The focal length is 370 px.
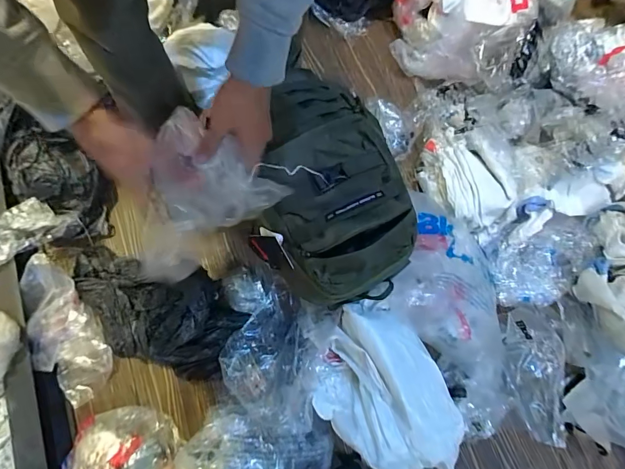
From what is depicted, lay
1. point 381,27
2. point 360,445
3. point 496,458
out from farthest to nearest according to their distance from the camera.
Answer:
1. point 381,27
2. point 496,458
3. point 360,445

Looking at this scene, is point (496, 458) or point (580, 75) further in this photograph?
point (580, 75)

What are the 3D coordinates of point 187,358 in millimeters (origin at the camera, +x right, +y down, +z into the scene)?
(-246, 243, 731)

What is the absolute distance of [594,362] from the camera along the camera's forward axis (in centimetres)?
71.8

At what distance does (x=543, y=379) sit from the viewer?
0.751 metres

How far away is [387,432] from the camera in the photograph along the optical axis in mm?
590

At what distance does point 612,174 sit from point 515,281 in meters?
0.282

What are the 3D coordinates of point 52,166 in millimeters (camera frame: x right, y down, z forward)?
(-519, -136, 742)

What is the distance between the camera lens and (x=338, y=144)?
0.611 meters

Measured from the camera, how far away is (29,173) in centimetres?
72.8

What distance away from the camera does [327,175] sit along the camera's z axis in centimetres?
57.4

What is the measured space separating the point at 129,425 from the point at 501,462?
0.709 metres

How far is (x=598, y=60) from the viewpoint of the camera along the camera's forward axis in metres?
0.787

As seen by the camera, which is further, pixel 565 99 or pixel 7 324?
pixel 565 99

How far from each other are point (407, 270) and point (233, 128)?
0.450 meters

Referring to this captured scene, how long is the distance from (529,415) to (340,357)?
39.2cm

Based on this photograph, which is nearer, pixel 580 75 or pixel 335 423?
pixel 335 423

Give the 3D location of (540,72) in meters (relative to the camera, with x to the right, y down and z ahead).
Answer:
(0.502, -0.355, 0.818)

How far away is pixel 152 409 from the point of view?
2.375 feet

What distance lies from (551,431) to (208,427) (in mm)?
644

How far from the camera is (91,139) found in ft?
1.121

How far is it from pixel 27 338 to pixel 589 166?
1.092 meters

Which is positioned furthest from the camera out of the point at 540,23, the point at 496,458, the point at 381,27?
the point at 381,27
